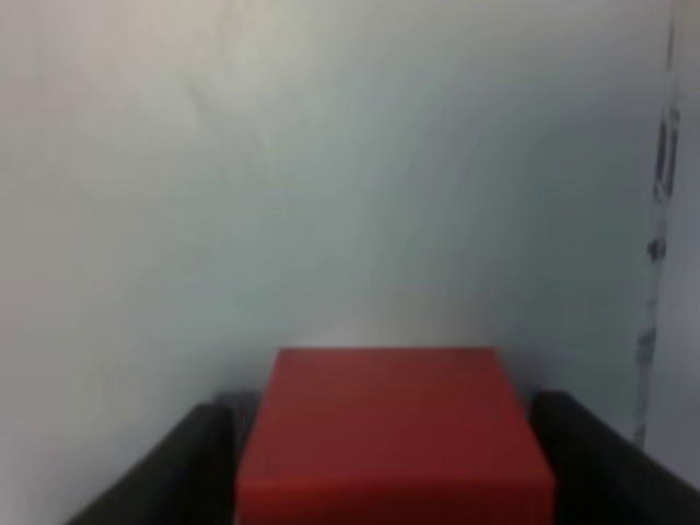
Operator: How big is the gap between the gripper tips and the red cube (cm)? Just the number.
Robot: 2.4
